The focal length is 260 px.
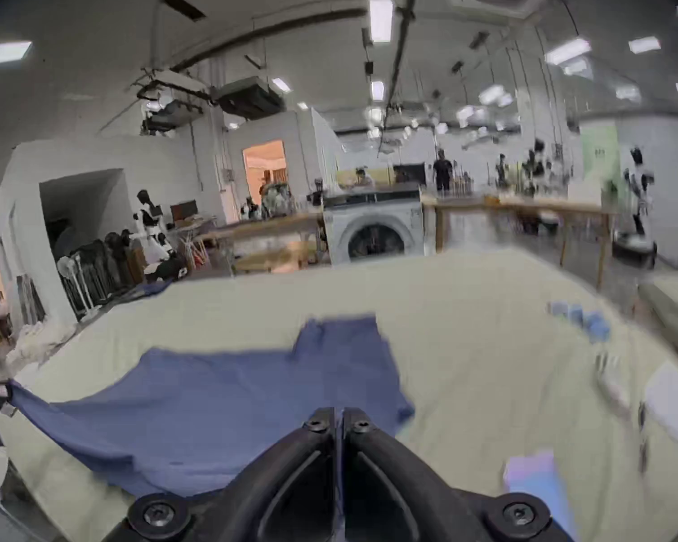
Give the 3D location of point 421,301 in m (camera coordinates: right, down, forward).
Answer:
(0.218, 0.079, 0.651)

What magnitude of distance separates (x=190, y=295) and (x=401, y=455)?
44.05 inches

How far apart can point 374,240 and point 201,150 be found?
19.636 feet

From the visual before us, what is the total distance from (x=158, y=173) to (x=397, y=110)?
699.4 centimetres

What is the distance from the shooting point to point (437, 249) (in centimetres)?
159.0

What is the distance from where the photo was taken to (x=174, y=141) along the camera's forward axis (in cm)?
496.9

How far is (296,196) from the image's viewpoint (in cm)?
632.1

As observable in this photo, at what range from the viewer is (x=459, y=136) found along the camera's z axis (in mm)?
7026

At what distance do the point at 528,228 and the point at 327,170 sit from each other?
5.24m

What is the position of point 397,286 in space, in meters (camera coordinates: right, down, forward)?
(0.181, 0.045, 0.773)

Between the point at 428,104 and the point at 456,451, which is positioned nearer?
the point at 456,451

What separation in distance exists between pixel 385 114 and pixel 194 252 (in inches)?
270.94

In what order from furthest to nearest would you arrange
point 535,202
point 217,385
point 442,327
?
point 535,202
point 442,327
point 217,385

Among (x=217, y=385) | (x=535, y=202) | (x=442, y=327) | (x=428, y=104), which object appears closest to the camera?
(x=217, y=385)

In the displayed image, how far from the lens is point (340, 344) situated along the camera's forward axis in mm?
497

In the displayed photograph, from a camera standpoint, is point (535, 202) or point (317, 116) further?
point (317, 116)

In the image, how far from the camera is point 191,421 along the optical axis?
0.34 meters

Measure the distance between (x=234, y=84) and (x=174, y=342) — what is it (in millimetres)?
5674

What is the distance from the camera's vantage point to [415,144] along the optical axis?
7.42 meters

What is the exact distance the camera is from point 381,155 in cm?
764.6

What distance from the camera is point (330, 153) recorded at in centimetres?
727.4

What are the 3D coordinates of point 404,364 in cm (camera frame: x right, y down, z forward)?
(12.0, 16.9, 43.4)
